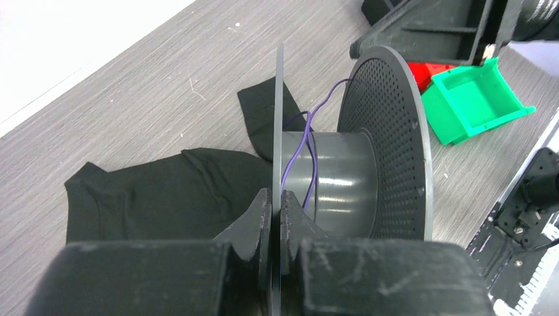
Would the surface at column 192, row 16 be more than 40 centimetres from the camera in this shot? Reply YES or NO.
YES.
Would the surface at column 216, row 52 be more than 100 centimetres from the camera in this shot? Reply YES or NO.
NO.
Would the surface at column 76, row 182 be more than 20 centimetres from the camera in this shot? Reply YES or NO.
YES.
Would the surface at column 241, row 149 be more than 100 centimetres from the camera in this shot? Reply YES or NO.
NO.
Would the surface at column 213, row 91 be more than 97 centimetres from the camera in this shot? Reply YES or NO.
NO.
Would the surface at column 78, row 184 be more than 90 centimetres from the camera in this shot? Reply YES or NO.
NO.
